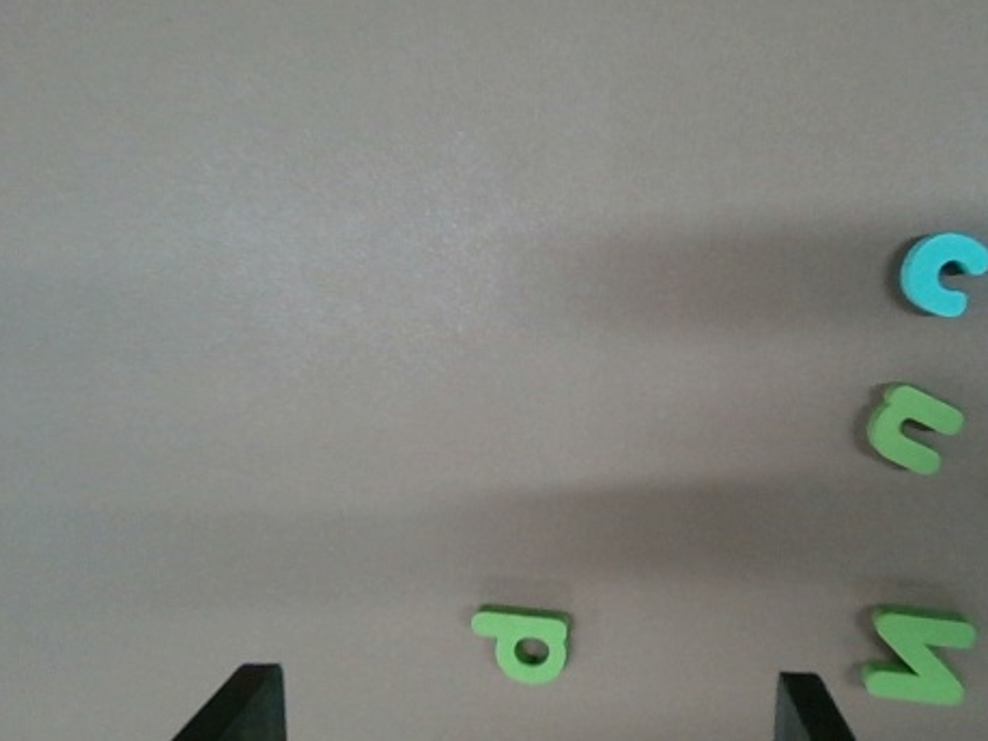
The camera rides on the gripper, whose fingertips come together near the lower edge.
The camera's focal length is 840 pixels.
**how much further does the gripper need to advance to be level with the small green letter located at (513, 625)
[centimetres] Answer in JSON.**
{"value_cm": 11.5}

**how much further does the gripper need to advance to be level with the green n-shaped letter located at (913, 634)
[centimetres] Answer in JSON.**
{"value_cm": 10.6}

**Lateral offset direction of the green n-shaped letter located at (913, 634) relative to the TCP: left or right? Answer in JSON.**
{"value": "right"}

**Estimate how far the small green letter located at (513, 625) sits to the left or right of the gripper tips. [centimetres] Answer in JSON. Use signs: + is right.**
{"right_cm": -1.4}

